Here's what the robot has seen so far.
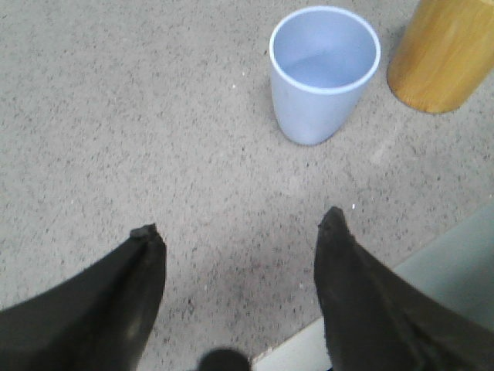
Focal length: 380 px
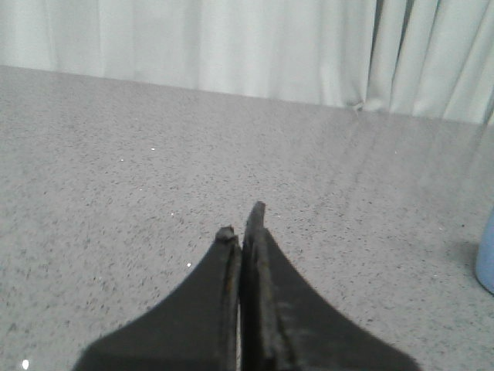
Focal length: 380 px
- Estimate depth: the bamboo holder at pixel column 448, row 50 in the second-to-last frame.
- Close to 0.298 meters.
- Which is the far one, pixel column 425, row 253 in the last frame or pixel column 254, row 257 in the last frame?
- That would be pixel column 425, row 253 in the last frame.
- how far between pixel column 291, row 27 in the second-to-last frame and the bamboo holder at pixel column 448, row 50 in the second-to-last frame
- It's about 0.124 meters.
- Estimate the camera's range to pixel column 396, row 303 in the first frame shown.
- Depth: 0.075 meters.
